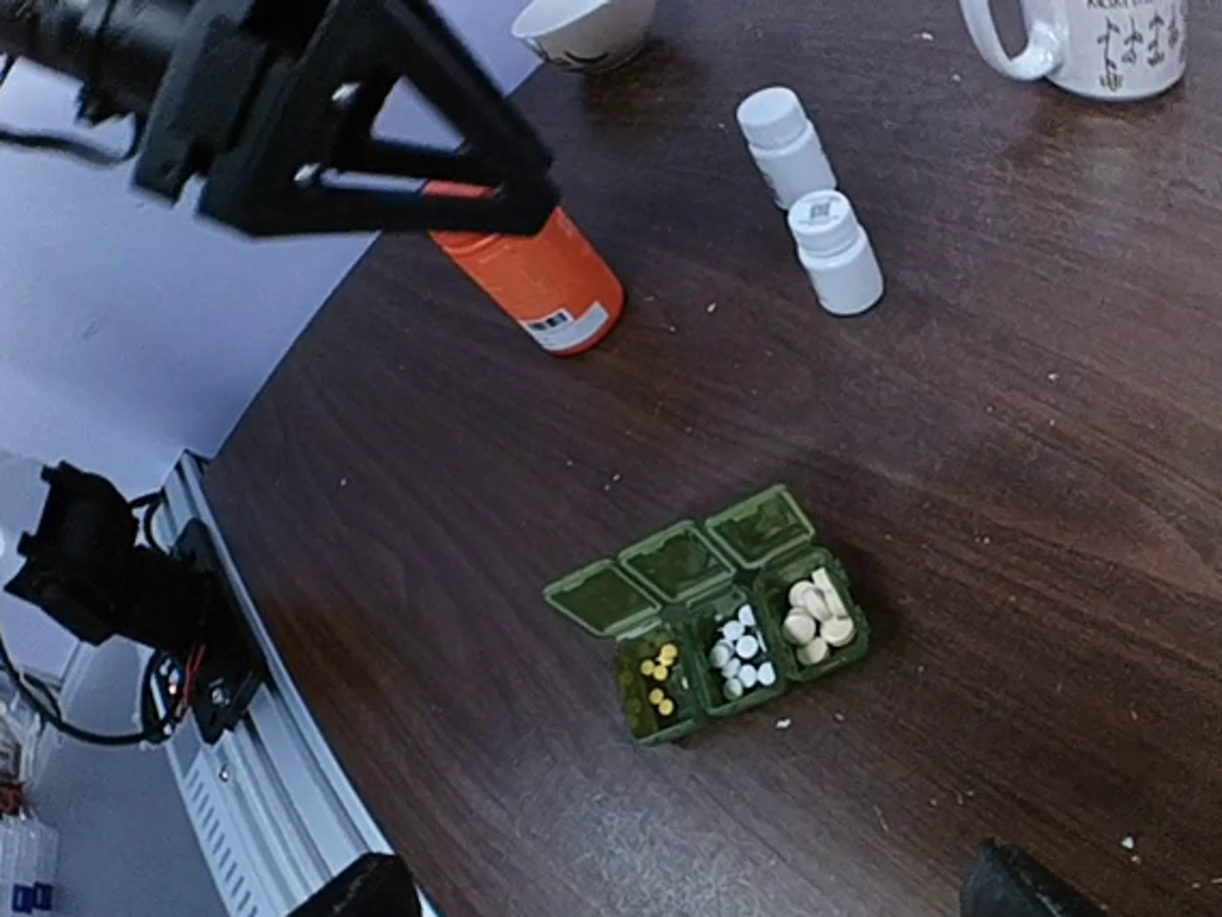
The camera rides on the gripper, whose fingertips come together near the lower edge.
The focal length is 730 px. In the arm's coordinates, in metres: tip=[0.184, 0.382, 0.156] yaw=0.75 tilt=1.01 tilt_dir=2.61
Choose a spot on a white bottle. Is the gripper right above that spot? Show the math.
White bottle: pixel (784, 144)
Where the gripper would land: (882, 886)
Offset right in the image: about 0.015 m (measured in the arm's xy plane; from this camera angle, the point appears left of the landing spot)
Offset up in the image: about 0.298 m
Image right, in the arm's axes = (cos(yaw), sin(yaw)) = (cos(0.75), sin(0.75)) = (0.732, 0.682)
Image up, in the arm's axes = (-sin(yaw), cos(yaw)) = (-0.682, 0.732)
Move = offset right * image right + offset up * image up = 0.015 * (0.732, 0.682) + 0.298 * (-0.682, 0.732) = (-0.192, 0.228) m
Target = tip + move = (0.184, 0.382) + (-0.192, 0.228) = (-0.008, 0.610) m
Distance to move = sqrt((-0.192)^2 + 0.228^2) = 0.298 m
Lined up (within 0.02 m)? 0.298 >= 0.02, so no
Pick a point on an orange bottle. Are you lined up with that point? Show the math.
Orange bottle: pixel (550, 280)
Where the gripper would land: (882, 886)
Offset right in the image: about -0.103 m
Offset up in the image: about 0.256 m
Image right, in the arm's axes = (cos(yaw), sin(yaw)) = (cos(0.75), sin(0.75)) = (0.732, 0.682)
Image up, in the arm's axes = (-sin(yaw), cos(yaw)) = (-0.682, 0.732)
Move = offset right * image right + offset up * image up = -0.103 * (0.732, 0.682) + 0.256 * (-0.682, 0.732) = (-0.250, 0.117) m
Target = tip + move = (0.184, 0.382) + (-0.250, 0.117) = (-0.066, 0.499) m
Distance to move = sqrt((-0.250)^2 + 0.117^2) = 0.276 m
Lined up (within 0.02 m)? 0.276 >= 0.02, so no
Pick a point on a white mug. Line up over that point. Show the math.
White mug: pixel (1100, 48)
Where the gripper would land: (882, 886)
Offset right in the image: about 0.180 m
Offset up in the image: about 0.315 m
Image right, in the arm's axes = (cos(yaw), sin(yaw)) = (cos(0.75), sin(0.75)) = (0.732, 0.682)
Image up, in the arm's axes = (-sin(yaw), cos(yaw)) = (-0.682, 0.732)
Move = offset right * image right + offset up * image up = 0.180 * (0.732, 0.682) + 0.315 * (-0.682, 0.732) = (-0.083, 0.353) m
Target = tip + move = (0.184, 0.382) + (-0.083, 0.353) = (0.101, 0.735) m
Distance to move = sqrt((-0.083)^2 + 0.353^2) = 0.363 m
Lined up before moving (within 0.02 m)? 0.363 >= 0.02, so no
